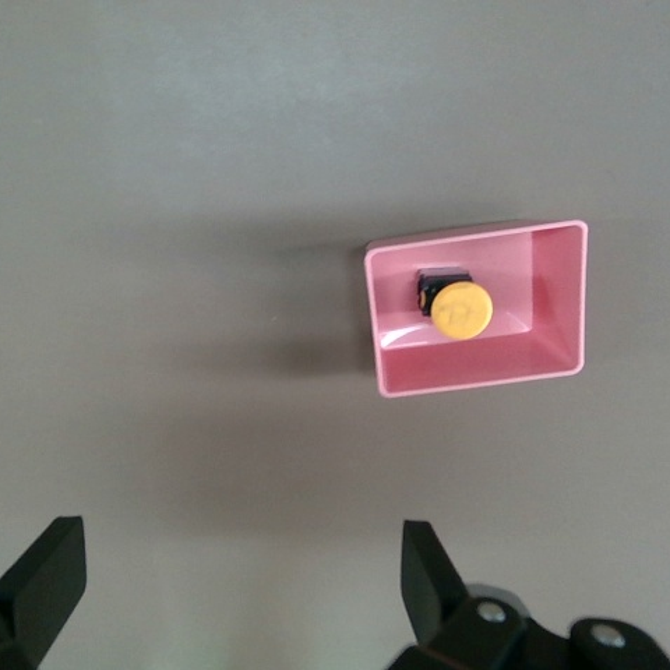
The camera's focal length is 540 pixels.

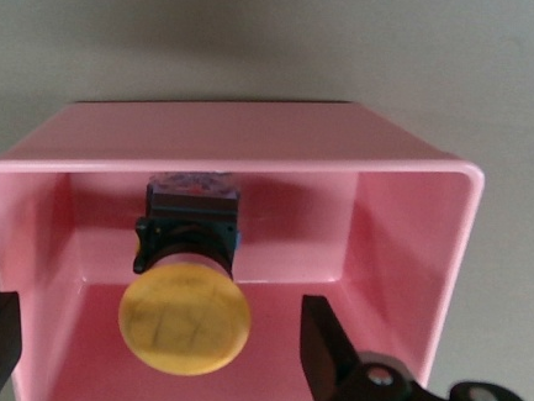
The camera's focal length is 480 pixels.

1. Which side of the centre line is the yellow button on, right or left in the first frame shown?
right
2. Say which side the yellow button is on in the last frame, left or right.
left
